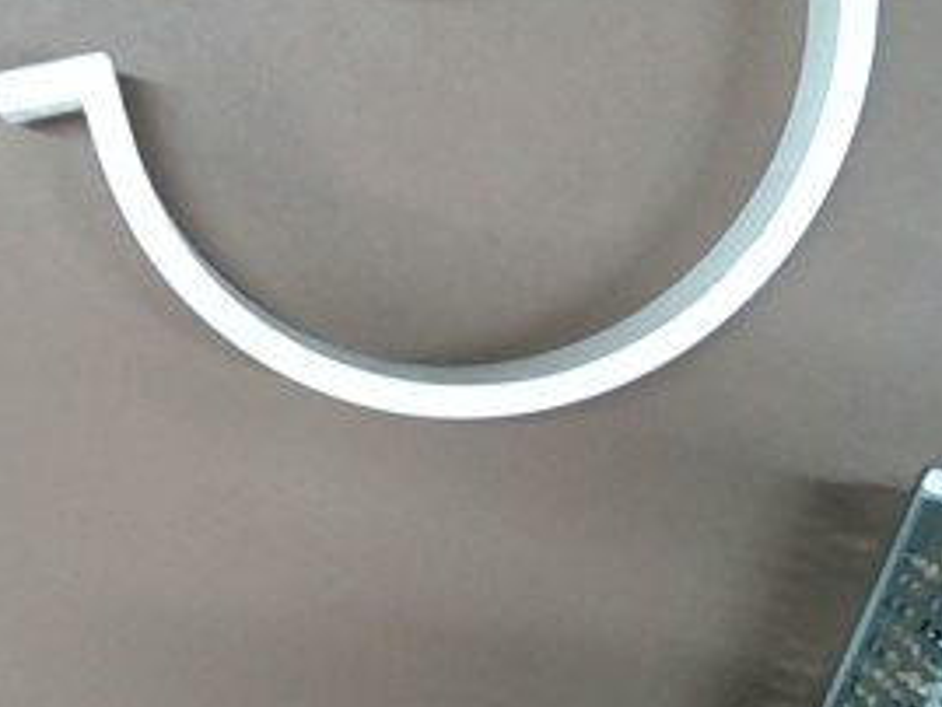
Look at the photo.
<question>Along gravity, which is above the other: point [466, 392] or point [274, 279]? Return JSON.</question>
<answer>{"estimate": "point [466, 392]"}</answer>
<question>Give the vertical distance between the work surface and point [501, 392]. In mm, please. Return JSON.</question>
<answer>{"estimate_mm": 24}</answer>
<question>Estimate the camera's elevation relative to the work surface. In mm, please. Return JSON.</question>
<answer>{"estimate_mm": 302}</answer>
